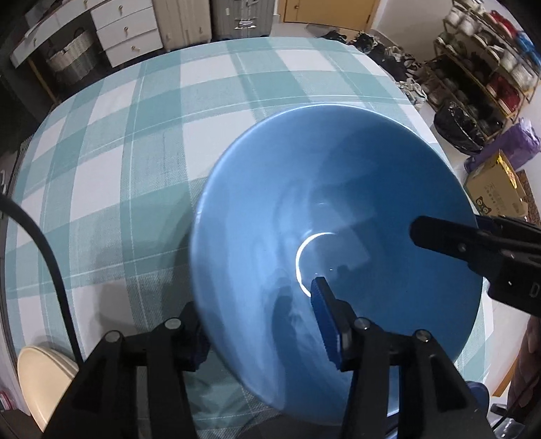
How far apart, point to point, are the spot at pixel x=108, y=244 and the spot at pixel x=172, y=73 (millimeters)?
About 251 mm
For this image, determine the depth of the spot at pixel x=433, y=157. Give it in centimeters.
About 10.8 cm
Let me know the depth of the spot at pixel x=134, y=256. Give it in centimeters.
About 15.5 cm
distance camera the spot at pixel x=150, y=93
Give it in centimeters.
About 22.1 cm
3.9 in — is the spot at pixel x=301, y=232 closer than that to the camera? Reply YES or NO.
NO
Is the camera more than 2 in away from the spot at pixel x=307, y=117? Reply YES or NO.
YES
